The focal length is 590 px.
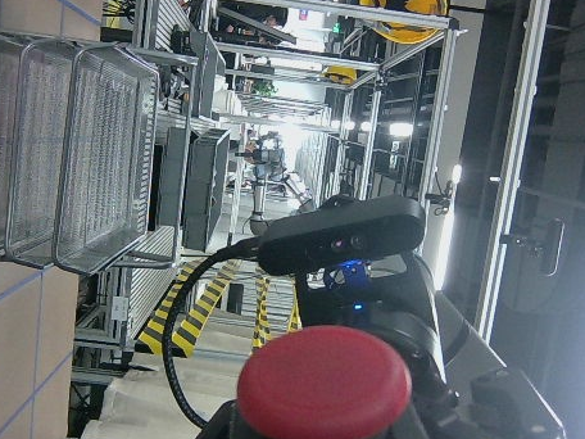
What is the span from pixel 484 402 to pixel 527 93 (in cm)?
111.4

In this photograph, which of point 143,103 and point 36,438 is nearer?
point 143,103

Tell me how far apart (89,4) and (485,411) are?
113.4 centimetres

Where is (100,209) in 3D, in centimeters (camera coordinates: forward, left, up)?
(84.0, 27.3, 1.4)

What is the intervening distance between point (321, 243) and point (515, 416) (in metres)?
0.115

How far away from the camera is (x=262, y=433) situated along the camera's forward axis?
117 millimetres

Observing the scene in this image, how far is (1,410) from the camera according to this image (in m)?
0.953

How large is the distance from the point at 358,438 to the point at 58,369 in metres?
1.262

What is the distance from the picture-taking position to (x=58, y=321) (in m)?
1.198

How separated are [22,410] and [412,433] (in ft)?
3.604

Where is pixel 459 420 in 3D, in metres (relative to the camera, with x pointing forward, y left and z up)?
(0.227, -0.063, -0.076)

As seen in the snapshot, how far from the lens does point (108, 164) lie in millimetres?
855

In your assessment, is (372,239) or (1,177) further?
(1,177)

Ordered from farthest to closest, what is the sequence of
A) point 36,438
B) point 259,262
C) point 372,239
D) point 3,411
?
point 36,438
point 3,411
point 259,262
point 372,239

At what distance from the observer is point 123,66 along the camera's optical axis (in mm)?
834

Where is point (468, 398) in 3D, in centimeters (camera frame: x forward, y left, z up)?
(28.2, -8.3, -8.4)

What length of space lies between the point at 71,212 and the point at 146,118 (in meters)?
0.384

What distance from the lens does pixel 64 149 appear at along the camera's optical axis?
25.27 inches

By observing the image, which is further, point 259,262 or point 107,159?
point 107,159

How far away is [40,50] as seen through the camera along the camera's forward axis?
0.678 meters

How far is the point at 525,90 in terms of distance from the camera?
1.231 m

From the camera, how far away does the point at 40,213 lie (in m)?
0.738

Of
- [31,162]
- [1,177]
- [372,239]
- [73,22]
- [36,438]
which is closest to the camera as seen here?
[372,239]
